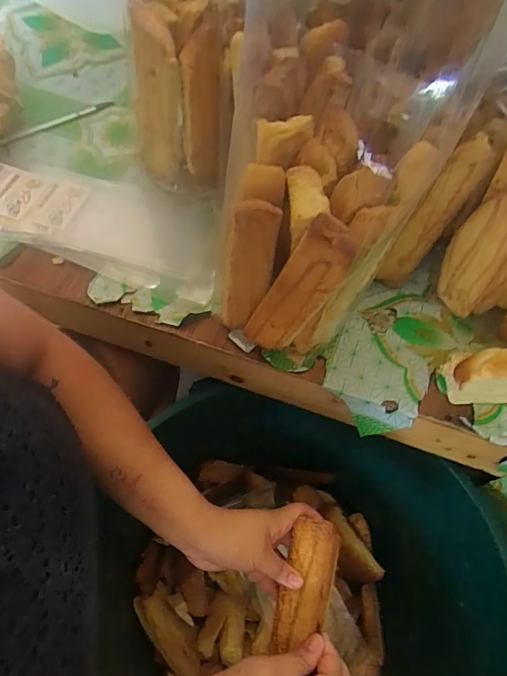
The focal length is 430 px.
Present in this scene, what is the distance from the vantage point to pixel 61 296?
0.430m

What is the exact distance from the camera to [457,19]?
0.350m

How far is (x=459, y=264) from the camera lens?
42.4 centimetres

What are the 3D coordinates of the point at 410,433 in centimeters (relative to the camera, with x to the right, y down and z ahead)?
(15.2, 10.1, 42.9)

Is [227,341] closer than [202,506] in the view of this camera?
No

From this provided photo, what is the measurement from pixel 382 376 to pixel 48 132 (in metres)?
0.482

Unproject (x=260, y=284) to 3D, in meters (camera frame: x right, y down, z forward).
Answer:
(0.002, -0.038, 0.384)

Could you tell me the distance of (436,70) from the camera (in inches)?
14.83

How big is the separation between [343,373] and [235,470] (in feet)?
1.139

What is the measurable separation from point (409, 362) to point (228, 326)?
17.4 cm

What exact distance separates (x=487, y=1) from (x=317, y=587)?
1.360 ft

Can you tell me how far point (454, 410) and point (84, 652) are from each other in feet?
1.182

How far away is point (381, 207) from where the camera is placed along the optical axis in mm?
316

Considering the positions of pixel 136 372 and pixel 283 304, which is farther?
pixel 136 372

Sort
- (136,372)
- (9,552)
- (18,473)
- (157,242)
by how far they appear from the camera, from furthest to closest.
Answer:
1. (136,372)
2. (157,242)
3. (18,473)
4. (9,552)

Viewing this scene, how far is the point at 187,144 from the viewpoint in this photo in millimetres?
470

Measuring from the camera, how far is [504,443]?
0.389 metres

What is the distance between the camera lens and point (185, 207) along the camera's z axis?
516 millimetres

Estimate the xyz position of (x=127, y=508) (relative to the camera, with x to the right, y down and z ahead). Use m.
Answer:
(-0.105, 0.143, 0.325)

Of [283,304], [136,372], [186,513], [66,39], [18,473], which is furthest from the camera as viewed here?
[66,39]

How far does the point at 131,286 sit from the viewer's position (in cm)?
43.8

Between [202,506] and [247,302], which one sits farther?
[247,302]

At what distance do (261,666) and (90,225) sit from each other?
1.474 feet
